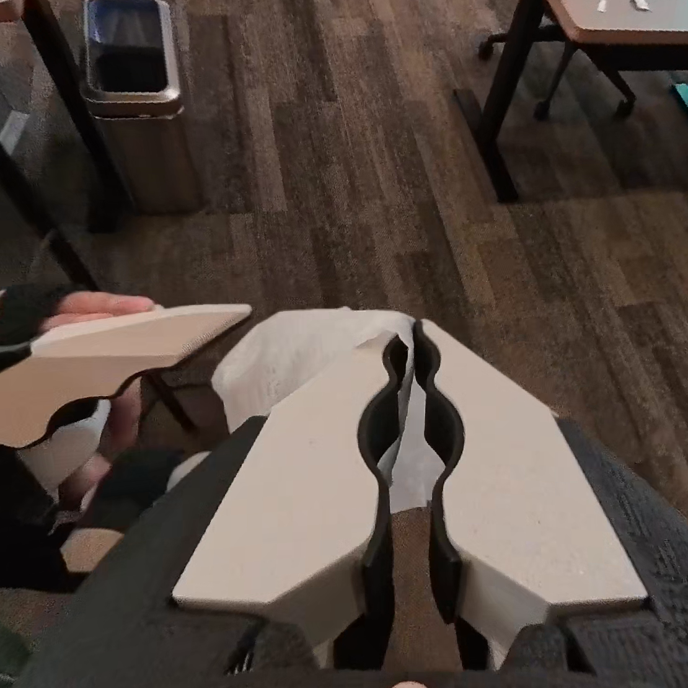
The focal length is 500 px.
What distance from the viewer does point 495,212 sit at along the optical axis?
171.7 centimetres

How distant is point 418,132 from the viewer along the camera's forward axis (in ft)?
6.15

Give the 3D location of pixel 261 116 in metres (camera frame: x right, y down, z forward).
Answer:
(-0.260, -0.799, 1.871)

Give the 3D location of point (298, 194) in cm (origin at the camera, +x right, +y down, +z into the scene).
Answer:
(-12.3, -48.7, 170.9)

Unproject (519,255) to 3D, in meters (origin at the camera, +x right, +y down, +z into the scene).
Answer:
(0.613, -0.301, 1.634)

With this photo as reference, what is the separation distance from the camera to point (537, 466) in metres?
0.08

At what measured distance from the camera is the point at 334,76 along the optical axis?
78.55 inches

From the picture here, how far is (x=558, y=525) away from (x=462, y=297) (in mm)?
1529

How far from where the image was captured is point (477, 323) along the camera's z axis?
150.4 centimetres

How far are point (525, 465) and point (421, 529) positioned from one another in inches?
48.19

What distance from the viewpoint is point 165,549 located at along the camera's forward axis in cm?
7.4

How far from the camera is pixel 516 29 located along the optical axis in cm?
148.4

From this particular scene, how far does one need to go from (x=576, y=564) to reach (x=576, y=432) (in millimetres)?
29

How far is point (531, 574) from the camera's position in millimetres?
63

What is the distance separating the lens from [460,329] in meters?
1.49

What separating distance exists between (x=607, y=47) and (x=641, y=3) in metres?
0.12
